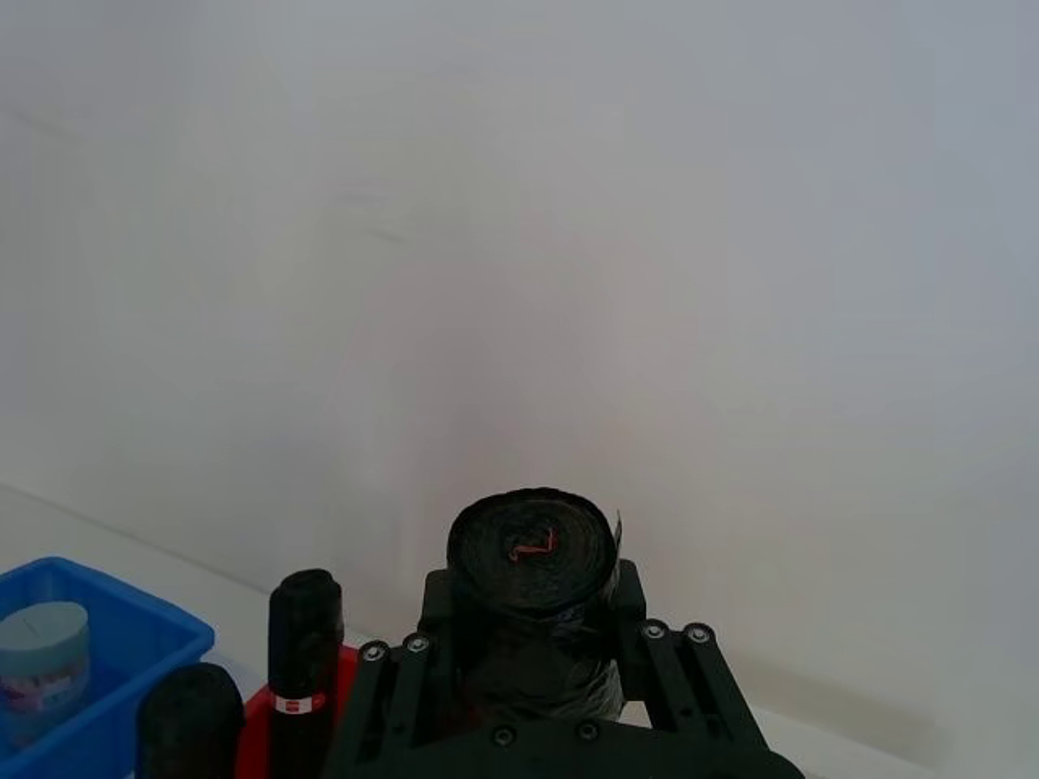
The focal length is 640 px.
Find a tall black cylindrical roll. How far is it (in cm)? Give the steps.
Pixel: (304, 632)
Edges: (268, 674), (336, 674)
Size in the image = 336 - 268 = 68 px
Real size: about 3.8 cm
Distance = focal length * real size / size in the image = 640 * 3.8 / 68 = 35.8 cm
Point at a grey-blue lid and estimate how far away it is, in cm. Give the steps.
Pixel: (44, 636)
Edges: (44, 602), (44, 672)
Size in the image = 672 - 602 = 70 px
Real size: about 4.7 cm
Distance = focal length * real size / size in the image = 640 * 4.7 / 70 = 43.0 cm
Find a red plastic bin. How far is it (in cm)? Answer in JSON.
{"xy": [262, 701], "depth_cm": 38.9}
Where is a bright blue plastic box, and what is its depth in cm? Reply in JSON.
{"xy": [142, 636], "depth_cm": 45.9}
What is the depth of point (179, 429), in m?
0.593
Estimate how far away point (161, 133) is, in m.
0.526
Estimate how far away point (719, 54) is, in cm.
37.2
